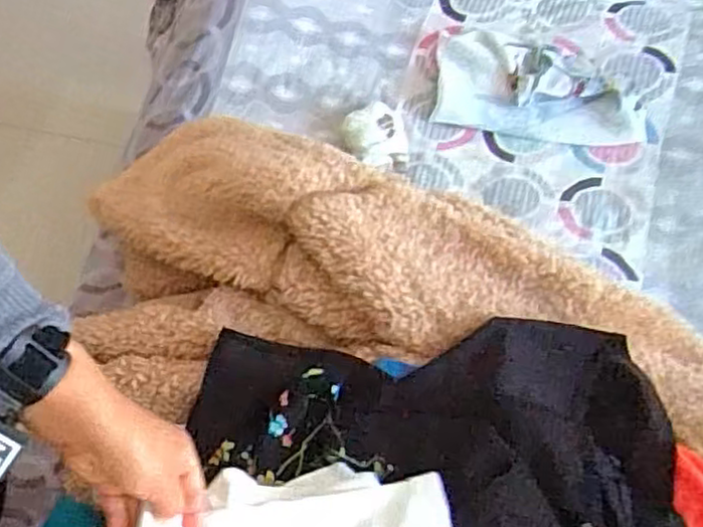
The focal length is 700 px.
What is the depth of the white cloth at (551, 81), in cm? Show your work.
Opposite edges: (437, 82), (644, 119)
Actual size ≈ 26.2 cm
Size in pixels = sqrt((644 - 437)^2 + (119 - 82)^2) = 210 px
Distance from the camera = focal length * actual size / size in pixels = 700 * 26.2 / 210 = 87.3 cm
